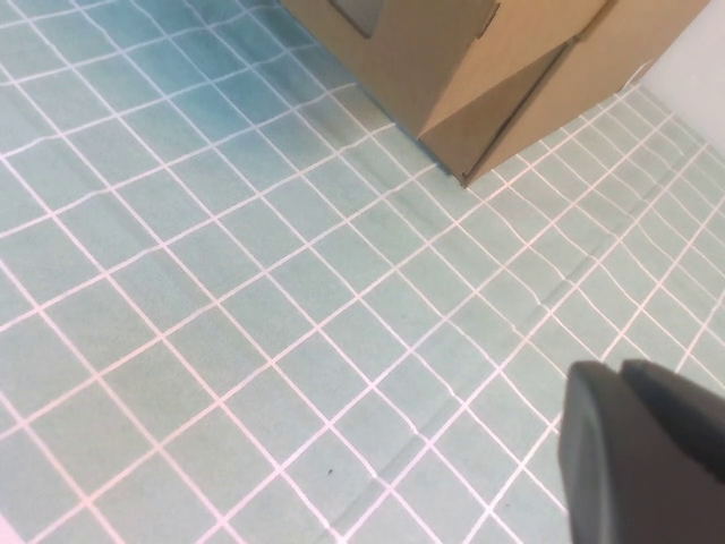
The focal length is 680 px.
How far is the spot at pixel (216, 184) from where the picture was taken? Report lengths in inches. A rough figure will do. I'd estimate 17 inches.
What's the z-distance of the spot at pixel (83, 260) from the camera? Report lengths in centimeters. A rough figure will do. The spot at pixel (83, 260) sits about 38 centimeters away.
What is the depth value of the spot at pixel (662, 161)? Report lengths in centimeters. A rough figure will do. 67 centimeters, roughly.
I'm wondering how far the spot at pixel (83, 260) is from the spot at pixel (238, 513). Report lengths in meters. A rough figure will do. That's roughly 0.16 meters.
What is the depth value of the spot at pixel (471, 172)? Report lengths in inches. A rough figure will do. The spot at pixel (471, 172) sits about 20 inches away.
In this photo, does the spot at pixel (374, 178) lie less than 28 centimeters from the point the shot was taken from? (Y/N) N
